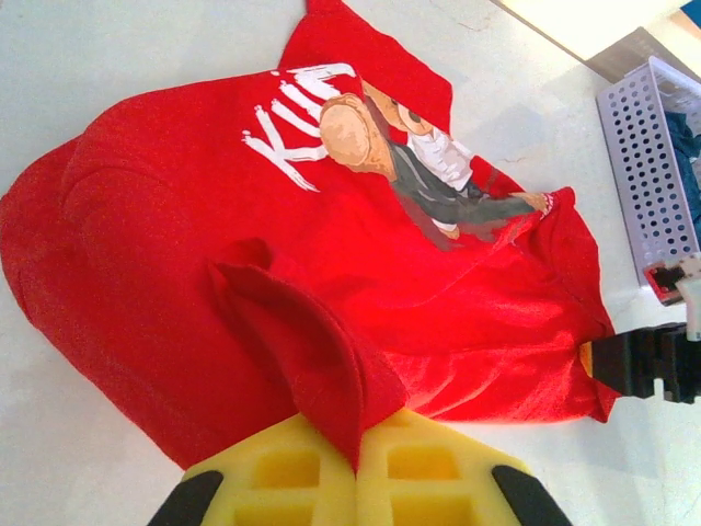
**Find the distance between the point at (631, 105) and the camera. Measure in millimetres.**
About 621 mm from the camera.

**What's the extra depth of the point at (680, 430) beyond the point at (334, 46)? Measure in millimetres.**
About 224 mm.

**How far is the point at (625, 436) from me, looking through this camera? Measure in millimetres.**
Looks like 516 mm.

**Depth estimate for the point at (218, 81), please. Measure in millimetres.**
289 mm or so.

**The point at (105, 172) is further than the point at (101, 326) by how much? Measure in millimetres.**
By about 28 mm.

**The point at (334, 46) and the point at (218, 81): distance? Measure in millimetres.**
My estimate is 130 mm.

